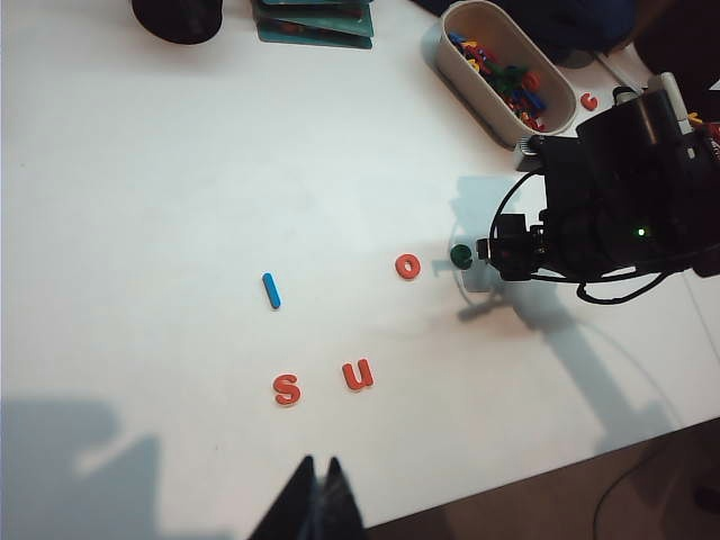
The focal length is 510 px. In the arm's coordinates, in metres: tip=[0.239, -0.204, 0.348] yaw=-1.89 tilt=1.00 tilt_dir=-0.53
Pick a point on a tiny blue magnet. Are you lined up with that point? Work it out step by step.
Tiny blue magnet: pixel (268, 281)
Where the gripper would land if lowered vertically: (210, 512)
Gap right in the picture ≈ 0.019 m
Gap up in the picture ≈ 0.178 m
Picture right, in the arm's axes = (cos(yaw), sin(yaw)) = (cos(-1.89), sin(-1.89)) = (-0.314, -0.949)
Picture up, in the arm's axes = (-sin(yaw), cos(yaw)) = (0.949, -0.314)
Move = gap right · picture right + gap up · picture up = 0.019 · (-0.314, -0.949) + 0.178 · (0.949, -0.314) = (0.163, -0.074) m
Goal = tip + move = (0.239, -0.204) + (0.163, -0.074) = (0.402, -0.278) m
Length of the move = √(0.163² + (-0.074)²) = 0.179 m
Lined up (within 0.02 m)? 0.179 ≥ 0.02, so no
